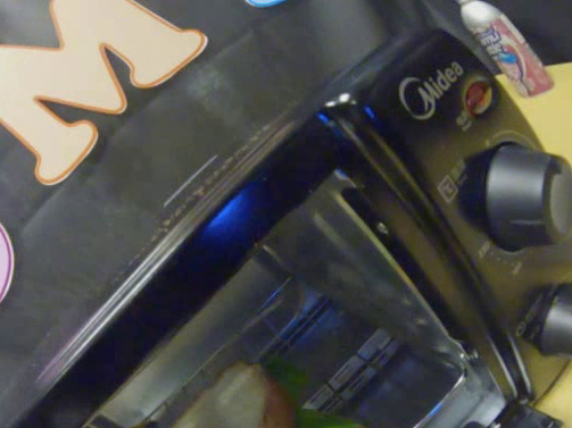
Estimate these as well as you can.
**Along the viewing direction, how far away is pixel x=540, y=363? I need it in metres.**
0.118 metres or so.

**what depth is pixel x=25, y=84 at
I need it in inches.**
It's 17.5 inches away.

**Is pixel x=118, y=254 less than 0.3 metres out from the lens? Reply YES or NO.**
NO.

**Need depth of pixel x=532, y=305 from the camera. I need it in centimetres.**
Around 10.9 centimetres.

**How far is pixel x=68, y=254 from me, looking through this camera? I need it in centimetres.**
48.6 centimetres from the camera.

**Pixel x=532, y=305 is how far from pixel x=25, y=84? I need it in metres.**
It's about 0.651 metres.

